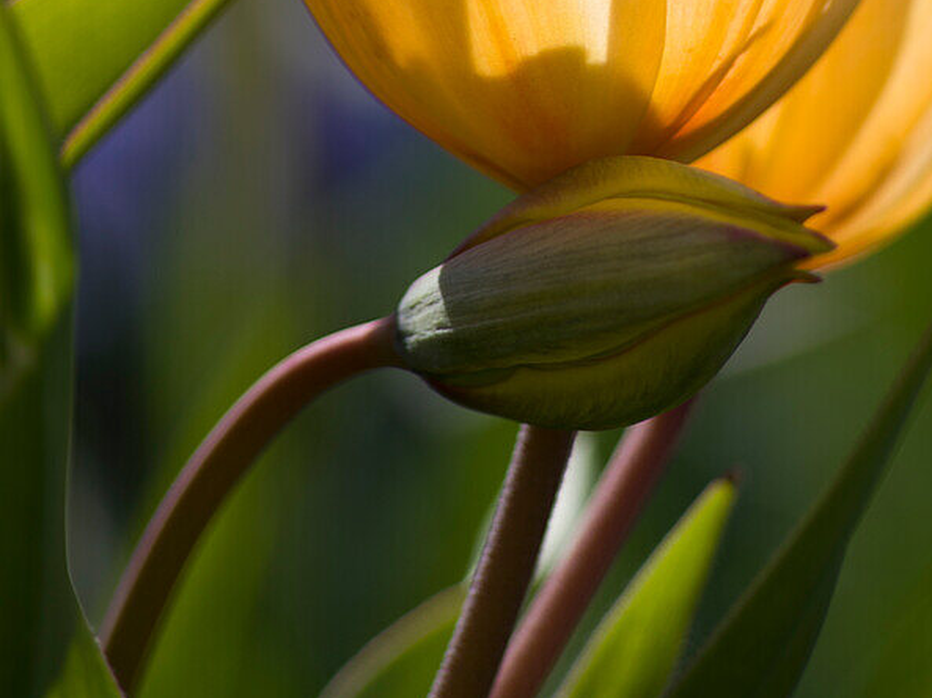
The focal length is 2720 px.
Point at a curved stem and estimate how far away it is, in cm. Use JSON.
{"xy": [222, 478], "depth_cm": 16.1}
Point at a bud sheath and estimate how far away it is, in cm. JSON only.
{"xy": [604, 293], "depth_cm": 14.9}
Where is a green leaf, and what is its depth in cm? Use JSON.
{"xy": [135, 3], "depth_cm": 16.9}
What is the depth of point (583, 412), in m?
0.151
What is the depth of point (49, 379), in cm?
13.7
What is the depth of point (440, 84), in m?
0.161
